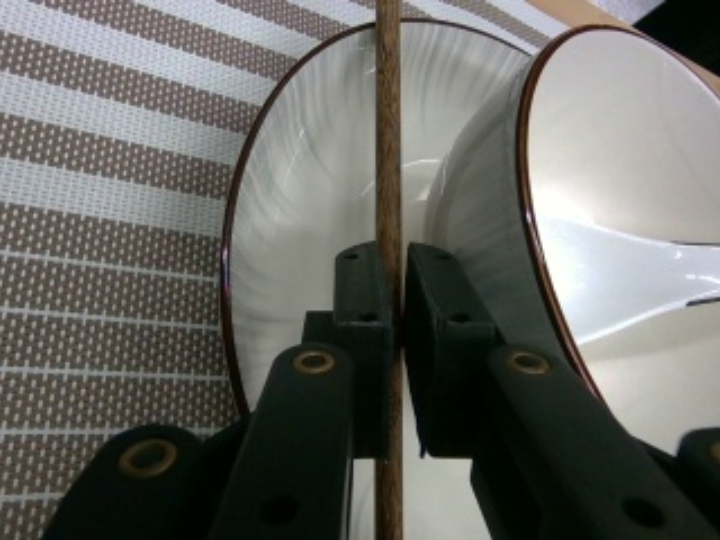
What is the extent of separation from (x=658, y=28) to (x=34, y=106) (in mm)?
1520

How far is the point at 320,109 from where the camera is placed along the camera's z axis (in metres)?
0.13

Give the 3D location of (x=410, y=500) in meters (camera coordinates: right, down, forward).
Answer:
(0.013, 0.062, 0.131)

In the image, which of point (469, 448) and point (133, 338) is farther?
point (133, 338)

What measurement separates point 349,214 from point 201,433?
7.3 centimetres

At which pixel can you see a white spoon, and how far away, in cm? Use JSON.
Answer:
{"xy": [691, 275], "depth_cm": 13.7}

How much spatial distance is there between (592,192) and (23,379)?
6.21 inches

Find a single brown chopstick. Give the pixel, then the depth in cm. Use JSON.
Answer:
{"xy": [388, 124], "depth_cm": 10.9}

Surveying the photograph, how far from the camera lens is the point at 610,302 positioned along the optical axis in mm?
138

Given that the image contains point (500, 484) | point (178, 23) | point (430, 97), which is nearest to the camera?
point (500, 484)

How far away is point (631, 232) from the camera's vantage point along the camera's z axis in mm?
153

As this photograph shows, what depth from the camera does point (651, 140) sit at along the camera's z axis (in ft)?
0.47

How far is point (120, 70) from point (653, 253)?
0.516 ft

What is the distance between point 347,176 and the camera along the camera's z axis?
148mm

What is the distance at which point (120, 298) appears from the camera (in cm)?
11.6

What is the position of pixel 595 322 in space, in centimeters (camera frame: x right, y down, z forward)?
(6.5, 1.5, 13.7)

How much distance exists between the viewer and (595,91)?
12.8cm

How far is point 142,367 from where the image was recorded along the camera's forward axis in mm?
115

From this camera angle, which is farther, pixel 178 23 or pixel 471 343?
pixel 178 23

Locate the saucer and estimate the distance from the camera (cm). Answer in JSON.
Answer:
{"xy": [275, 226], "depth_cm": 12.4}
